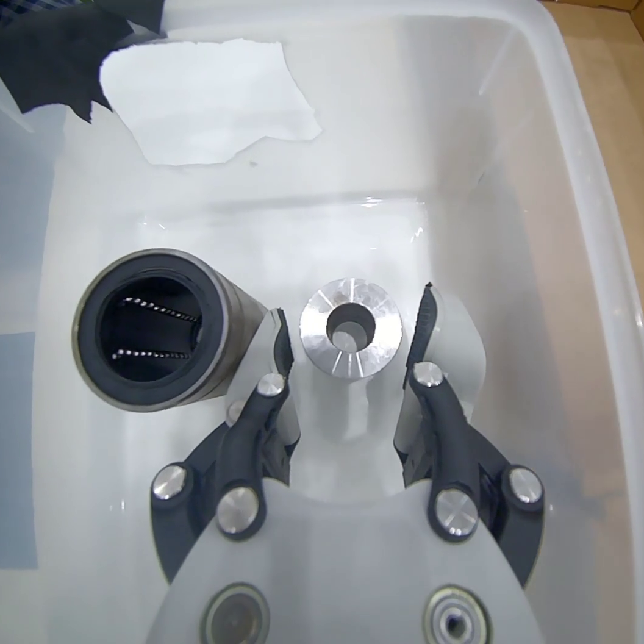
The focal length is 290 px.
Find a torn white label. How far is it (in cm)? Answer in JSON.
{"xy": [189, 101], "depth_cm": 10.4}
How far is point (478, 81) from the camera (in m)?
0.101
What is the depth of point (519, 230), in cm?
9.3
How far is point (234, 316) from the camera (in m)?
0.093
